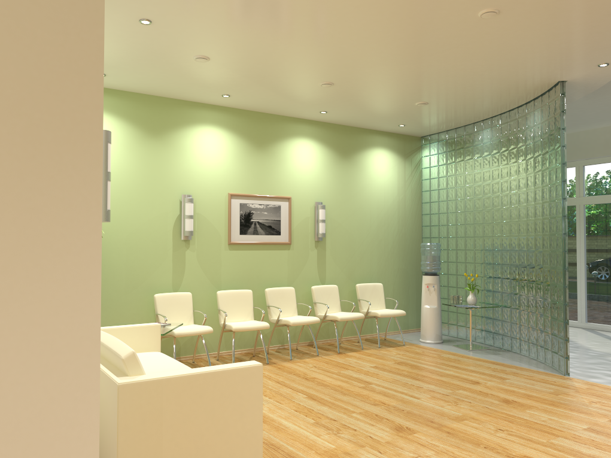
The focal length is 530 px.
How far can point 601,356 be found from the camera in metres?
7.03

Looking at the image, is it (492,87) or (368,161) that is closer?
(492,87)

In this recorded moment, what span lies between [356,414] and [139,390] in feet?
7.66

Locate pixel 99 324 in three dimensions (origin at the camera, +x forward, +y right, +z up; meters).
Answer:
(2.35, -0.91, -0.42)

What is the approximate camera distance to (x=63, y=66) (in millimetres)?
2291

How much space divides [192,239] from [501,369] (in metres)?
4.14

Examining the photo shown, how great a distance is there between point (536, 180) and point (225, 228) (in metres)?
4.09

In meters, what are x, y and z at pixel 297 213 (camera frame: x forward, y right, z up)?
(7.78, -0.12, 0.23)

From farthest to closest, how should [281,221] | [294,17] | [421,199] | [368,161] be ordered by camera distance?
[421,199]
[368,161]
[281,221]
[294,17]

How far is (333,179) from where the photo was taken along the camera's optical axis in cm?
816

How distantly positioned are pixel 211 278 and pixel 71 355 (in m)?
4.75

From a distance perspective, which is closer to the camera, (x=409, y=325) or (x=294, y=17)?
(x=294, y=17)

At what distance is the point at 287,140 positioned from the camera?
7.73m

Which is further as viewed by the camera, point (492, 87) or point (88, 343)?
point (492, 87)

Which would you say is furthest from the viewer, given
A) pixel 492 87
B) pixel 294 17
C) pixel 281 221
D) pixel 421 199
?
pixel 421 199

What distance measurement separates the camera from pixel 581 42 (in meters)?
4.93

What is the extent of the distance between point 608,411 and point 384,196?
4758 millimetres

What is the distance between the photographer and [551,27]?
460cm

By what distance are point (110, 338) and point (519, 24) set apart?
4073 mm

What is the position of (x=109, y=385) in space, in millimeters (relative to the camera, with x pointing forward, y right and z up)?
(2943, -1089, -870)

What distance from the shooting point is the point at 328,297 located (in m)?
7.82

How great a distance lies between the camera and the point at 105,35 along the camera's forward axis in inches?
187

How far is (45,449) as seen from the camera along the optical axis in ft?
7.26
